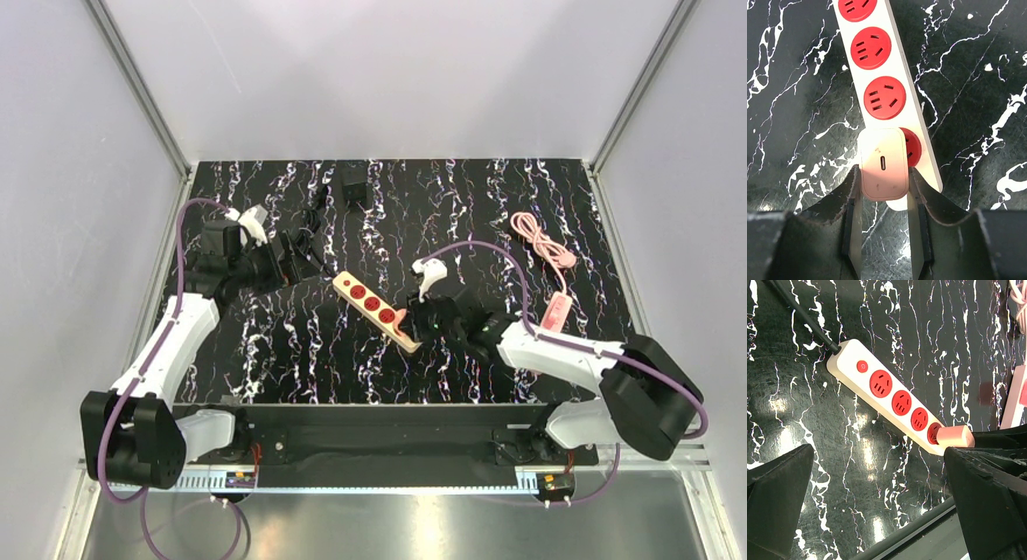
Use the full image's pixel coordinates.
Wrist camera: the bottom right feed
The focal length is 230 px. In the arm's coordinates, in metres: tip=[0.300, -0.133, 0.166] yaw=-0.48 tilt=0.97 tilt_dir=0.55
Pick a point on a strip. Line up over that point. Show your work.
Strip: pixel (893, 402)
Where the gripper would land: (802, 429)
Error right in the picture ≈ 0.116 m
Error up in the picture ≈ 0.033 m
Picture right, in the arm's axes = (cos(yaw), sin(yaw)) = (cos(-0.48), sin(-0.48)) = (0.887, -0.462)
Picture up, in the arm's axes = (-sin(yaw), cos(yaw)) = (0.462, 0.887)
Move = error right × picture right + error up × picture up = 0.116 × (0.887, -0.462) + 0.033 × (0.462, 0.887) = (0.118, -0.024) m
Target = tip + move = (0.300, -0.133) + (0.118, -0.024) = (0.418, -0.157) m
Length of the move = √(0.118² + (-0.024)²) = 0.120 m
Lined up before moving (within 0.02 m)? 0.120 ≥ 0.02, so no
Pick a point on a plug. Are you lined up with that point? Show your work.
Plug: pixel (954, 438)
Where the gripper would land: (802, 429)
Error right in the picture ≈ 0.195 m
Error up in the picture ≈ -0.018 m
Picture right, in the arm's axes = (cos(yaw), sin(yaw)) = (cos(-0.48), sin(-0.48)) = (0.887, -0.462)
Picture up, in the arm's axes = (-sin(yaw), cos(yaw)) = (0.462, 0.887)
Move = error right × picture right + error up × picture up = 0.195 × (0.887, -0.462) + (-0.018) × (0.462, 0.887) = (0.165, -0.106) m
Target = tip + move = (0.300, -0.133) + (0.165, -0.106) = (0.465, -0.239) m
Length of the move = √(0.165² + (-0.106)²) = 0.196 m
Lined up (within 0.02 m)? 0.196 ≥ 0.02, so no
